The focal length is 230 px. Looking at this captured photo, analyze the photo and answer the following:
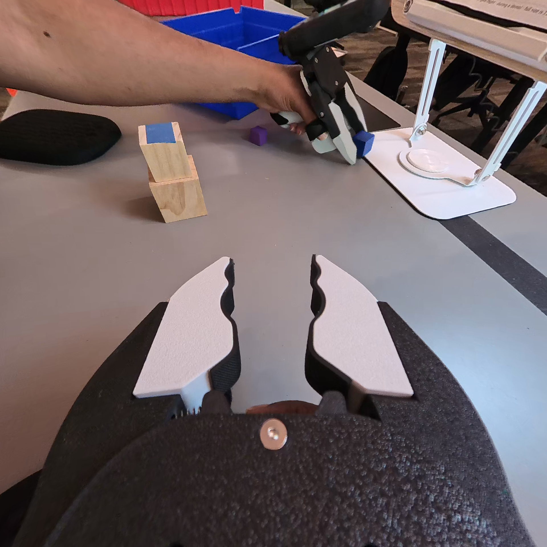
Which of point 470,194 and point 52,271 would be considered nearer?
point 52,271

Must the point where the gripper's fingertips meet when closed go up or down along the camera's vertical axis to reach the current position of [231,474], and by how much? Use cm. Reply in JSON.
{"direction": "down", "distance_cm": 4.7}

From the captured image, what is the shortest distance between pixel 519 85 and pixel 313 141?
6.030 feet

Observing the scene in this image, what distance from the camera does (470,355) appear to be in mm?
203

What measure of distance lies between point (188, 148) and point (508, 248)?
18.44 inches

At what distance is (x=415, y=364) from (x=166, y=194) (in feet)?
0.875

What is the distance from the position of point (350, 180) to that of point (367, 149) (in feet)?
0.247

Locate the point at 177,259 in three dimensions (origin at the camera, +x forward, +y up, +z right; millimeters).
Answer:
(249, 16, -104)

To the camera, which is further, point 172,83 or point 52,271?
point 172,83

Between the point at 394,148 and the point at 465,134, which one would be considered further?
the point at 465,134

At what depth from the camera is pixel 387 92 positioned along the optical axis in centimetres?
211.0

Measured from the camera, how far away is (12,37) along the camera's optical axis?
9.49 inches

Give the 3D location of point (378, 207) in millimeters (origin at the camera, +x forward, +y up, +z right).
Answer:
(310, 90, 141)

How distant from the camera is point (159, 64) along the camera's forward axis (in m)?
0.287

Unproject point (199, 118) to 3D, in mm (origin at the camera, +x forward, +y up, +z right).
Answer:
(435, 294, -140)

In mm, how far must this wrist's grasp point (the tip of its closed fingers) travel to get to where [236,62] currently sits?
329

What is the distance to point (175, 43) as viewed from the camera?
28.5cm

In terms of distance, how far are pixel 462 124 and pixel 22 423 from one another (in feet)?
10.037

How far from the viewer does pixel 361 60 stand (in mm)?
3110

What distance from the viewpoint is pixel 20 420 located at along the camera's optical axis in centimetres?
16.3

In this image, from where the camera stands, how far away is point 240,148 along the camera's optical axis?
382 mm

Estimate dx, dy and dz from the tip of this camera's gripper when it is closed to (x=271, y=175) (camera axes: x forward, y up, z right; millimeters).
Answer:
(198, 138, -2)

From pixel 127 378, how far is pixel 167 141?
0.221 meters

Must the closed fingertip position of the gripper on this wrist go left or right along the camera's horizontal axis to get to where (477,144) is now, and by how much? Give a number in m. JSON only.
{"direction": "right", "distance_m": 1.385}

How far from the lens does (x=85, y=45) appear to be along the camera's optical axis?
10.19 inches

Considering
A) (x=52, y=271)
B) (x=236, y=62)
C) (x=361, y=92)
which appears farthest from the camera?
(x=361, y=92)

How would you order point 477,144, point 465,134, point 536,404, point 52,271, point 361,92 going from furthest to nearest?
point 465,134
point 477,144
point 361,92
point 52,271
point 536,404
